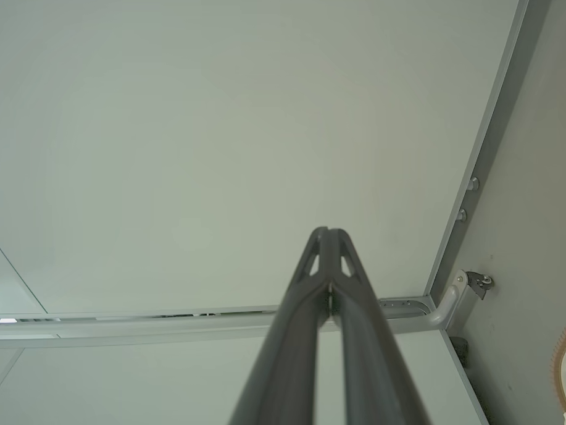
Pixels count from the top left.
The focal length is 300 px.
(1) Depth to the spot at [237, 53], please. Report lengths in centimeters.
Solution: 54.8 centimeters.
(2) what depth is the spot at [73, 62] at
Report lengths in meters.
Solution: 0.554 meters.
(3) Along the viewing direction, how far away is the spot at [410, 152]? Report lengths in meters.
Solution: 0.646 meters.
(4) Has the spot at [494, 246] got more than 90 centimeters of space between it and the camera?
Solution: No.
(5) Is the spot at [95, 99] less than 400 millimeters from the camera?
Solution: No.
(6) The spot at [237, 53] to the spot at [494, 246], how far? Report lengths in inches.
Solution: 27.7 inches.
